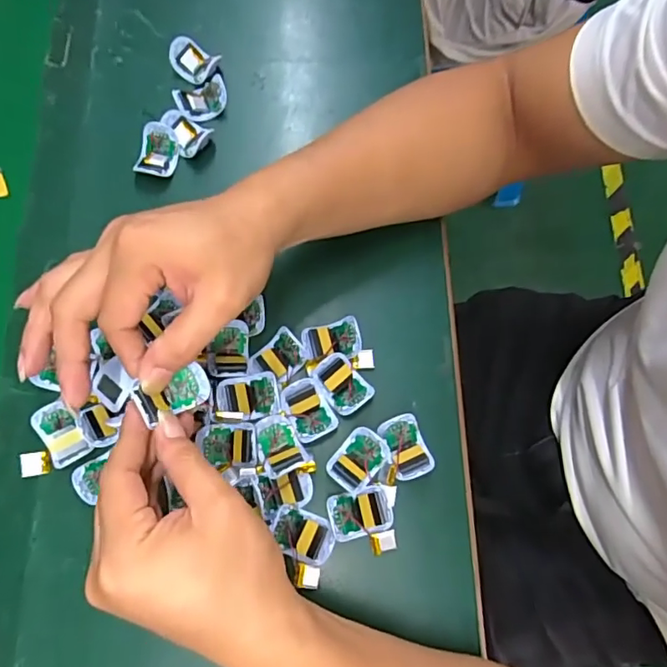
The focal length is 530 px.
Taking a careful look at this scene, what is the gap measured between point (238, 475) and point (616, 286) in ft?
3.64

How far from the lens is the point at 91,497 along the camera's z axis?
34.4 cm

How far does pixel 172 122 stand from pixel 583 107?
0.31 metres

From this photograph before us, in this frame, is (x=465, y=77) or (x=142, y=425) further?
(x=465, y=77)

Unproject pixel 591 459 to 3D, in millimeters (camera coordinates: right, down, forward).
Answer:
(200, 98, 414)

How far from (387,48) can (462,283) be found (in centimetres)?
76.3

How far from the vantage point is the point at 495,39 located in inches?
30.91

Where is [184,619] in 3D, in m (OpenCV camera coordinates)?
(-0.069, 0.132, 0.241)

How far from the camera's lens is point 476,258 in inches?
46.81

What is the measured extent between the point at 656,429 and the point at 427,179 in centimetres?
22.5

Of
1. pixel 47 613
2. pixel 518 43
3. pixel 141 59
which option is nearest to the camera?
pixel 47 613

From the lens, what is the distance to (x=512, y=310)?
586mm

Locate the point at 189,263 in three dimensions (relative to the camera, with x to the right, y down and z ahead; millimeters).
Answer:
(-76, -37, 282)

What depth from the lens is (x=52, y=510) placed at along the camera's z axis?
1.150 ft

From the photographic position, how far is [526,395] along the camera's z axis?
531 millimetres

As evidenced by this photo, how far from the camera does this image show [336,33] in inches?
19.44

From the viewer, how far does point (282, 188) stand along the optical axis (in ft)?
1.06

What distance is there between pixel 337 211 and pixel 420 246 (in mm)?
99

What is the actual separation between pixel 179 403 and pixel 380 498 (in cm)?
14.9

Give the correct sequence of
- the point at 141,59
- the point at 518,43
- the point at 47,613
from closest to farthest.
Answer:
the point at 47,613 < the point at 141,59 < the point at 518,43

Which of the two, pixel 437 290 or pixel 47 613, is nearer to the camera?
pixel 47 613

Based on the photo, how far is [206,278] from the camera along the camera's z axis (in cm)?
28.6

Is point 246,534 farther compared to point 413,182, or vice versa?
point 413,182
